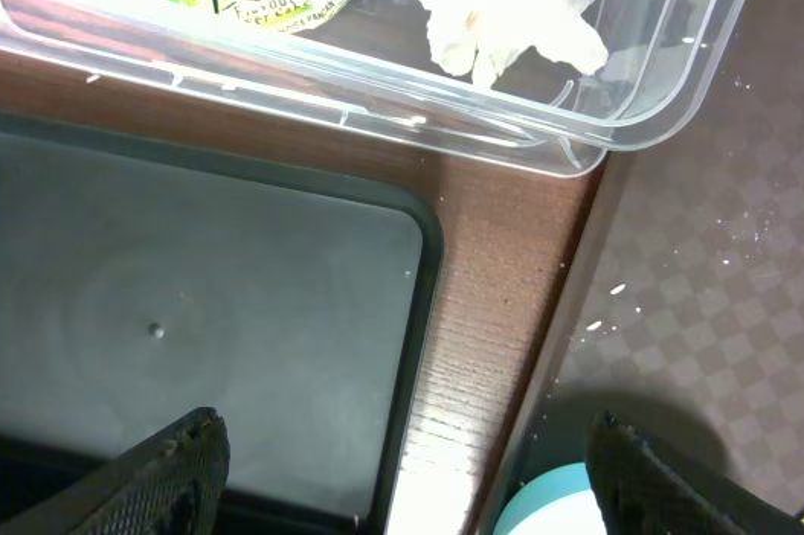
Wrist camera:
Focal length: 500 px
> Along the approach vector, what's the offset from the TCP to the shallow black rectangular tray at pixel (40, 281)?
15.3 centimeters
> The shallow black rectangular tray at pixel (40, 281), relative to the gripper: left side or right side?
left
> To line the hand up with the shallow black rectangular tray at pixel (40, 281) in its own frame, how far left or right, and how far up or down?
18.9 centimeters to the left, 4.9 centimeters down
